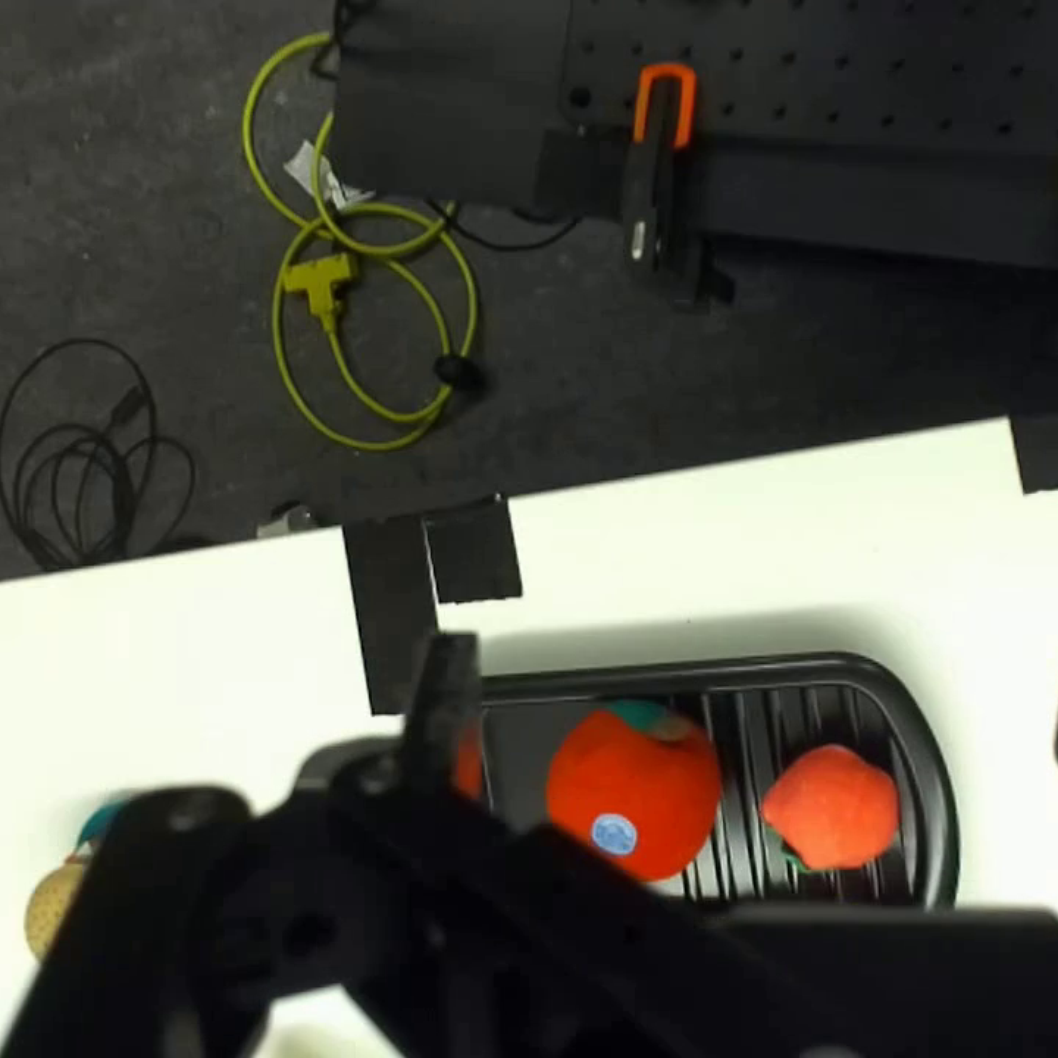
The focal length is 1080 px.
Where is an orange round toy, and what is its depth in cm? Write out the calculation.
Position in the image: (634, 781)
Edges: (567, 736), (709, 830)
Span in the image = sqrt((709 - 567)^2 + (830 - 736)^2) = 170 px
Actual span ≈ 7.6 cm
Distance = focal length * actual span / span in the image = 1080 * 7.6 / 170 = 48.3 cm
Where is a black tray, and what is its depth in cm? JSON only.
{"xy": [778, 707], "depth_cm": 50.5}
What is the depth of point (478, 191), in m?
0.579
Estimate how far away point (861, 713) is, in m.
0.487
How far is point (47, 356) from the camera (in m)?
1.759
